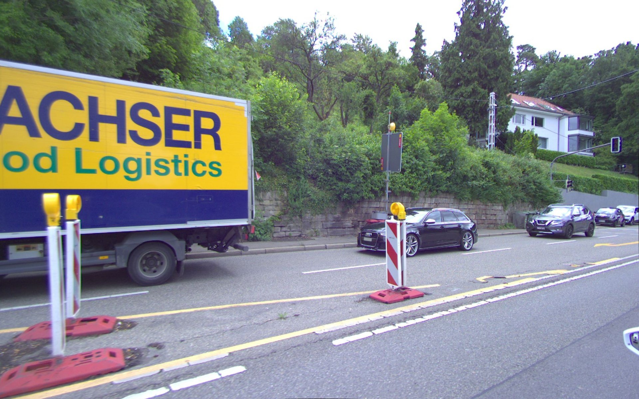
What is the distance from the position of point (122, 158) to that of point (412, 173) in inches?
509

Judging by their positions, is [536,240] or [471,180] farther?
[471,180]

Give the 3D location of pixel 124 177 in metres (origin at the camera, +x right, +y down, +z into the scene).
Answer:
(-3.35, -0.40, 5.57)

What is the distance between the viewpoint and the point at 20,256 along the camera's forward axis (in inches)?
193

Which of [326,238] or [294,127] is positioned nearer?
[326,238]

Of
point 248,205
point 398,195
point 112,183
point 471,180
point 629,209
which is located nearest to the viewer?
point 112,183

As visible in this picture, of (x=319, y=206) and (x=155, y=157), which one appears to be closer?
(x=155, y=157)

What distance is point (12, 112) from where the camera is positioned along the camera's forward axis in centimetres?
476

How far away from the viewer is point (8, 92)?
15.5ft

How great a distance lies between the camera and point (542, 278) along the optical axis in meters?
6.90

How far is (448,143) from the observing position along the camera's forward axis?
56.8 feet

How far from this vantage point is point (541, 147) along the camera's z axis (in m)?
44.4

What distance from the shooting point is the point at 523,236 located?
1573cm

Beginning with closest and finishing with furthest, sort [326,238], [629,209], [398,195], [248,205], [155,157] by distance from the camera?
1. [155,157]
2. [248,205]
3. [326,238]
4. [398,195]
5. [629,209]

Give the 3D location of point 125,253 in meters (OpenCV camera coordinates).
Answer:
(-3.37, 0.85, 5.63)

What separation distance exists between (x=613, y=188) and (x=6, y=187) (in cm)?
4688

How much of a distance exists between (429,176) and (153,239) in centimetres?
1397

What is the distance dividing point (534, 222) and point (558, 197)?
11.2 metres

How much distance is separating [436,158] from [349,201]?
627cm

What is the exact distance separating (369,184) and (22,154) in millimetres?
11630

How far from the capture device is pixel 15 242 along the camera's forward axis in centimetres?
513

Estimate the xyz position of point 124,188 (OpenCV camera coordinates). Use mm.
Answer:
(-3359, -218, 5578)

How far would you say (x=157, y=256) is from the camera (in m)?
6.17
